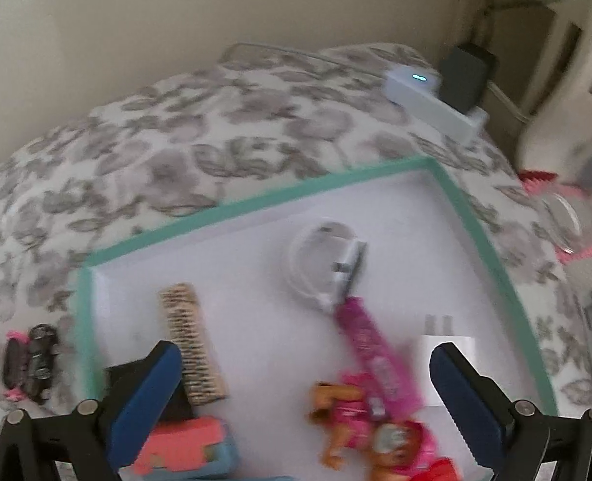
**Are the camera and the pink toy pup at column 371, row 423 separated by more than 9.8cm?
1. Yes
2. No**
1

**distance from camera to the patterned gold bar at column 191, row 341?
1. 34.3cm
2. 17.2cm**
2

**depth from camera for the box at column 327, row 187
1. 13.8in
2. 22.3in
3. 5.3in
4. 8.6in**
4

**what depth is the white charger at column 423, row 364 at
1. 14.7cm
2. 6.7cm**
1

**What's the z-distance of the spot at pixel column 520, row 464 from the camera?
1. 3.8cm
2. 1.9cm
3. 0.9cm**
1

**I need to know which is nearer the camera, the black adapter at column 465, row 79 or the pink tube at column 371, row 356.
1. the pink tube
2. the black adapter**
1

